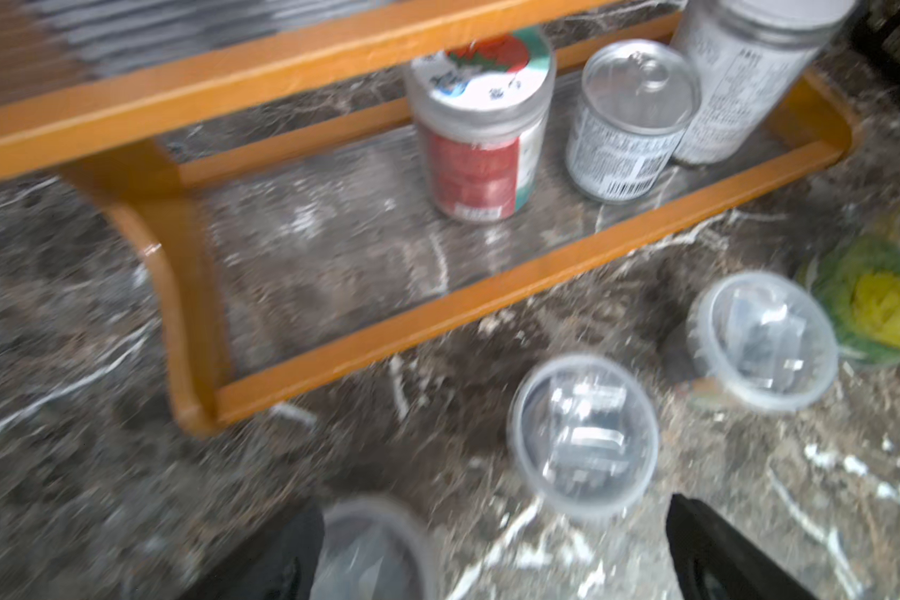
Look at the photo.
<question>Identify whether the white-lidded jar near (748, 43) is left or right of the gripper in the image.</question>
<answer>right</answer>
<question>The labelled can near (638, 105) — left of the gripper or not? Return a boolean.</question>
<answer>false</answer>
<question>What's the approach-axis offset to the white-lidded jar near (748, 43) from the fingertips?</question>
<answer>about 0.181 m</answer>
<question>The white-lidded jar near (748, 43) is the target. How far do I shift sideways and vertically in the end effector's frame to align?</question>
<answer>right: 0.143 m and up: 0.123 m</answer>
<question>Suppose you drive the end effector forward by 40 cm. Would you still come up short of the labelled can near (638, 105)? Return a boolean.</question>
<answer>false</answer>
